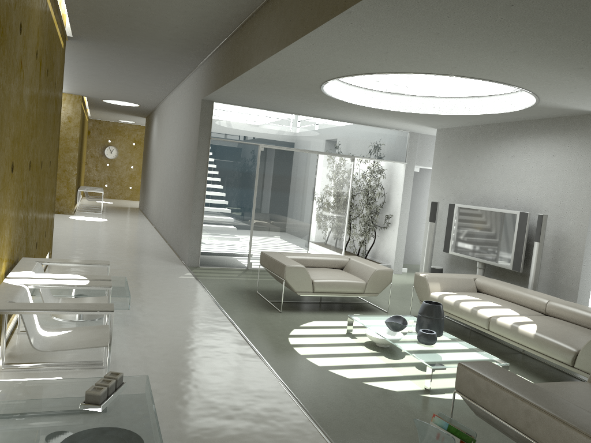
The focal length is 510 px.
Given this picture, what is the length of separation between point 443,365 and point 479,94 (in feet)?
13.5

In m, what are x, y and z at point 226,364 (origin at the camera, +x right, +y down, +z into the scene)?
(-0.57, 1.18, 4.21)

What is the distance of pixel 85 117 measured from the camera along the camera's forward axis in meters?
18.0

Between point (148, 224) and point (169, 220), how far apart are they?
3.29 meters

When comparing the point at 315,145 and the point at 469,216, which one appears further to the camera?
the point at 315,145

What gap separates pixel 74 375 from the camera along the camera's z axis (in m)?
3.71

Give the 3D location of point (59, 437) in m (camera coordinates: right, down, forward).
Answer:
(-1.06, 0.98, 2.31)

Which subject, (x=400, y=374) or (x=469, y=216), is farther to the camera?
(x=469, y=216)

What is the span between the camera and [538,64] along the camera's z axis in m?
4.15

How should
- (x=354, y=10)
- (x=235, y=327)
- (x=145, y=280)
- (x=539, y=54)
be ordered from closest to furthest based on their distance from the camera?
(x=354, y=10), (x=539, y=54), (x=235, y=327), (x=145, y=280)

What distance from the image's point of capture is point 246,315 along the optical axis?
19.0 ft

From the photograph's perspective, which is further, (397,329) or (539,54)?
(397,329)

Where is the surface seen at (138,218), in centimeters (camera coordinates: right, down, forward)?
(-461, -8, 1500)

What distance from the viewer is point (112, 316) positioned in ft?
10.2

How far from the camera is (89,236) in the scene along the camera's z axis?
34.4 ft

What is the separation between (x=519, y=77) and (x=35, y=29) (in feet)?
14.1

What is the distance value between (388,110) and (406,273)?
383cm

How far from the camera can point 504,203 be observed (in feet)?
23.7

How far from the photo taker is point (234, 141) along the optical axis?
834 cm

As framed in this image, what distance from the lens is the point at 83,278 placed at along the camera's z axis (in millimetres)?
3848

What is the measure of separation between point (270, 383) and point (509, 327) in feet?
8.14

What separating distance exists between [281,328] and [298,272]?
856 millimetres

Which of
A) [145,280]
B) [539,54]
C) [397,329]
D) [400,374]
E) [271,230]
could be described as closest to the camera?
[539,54]
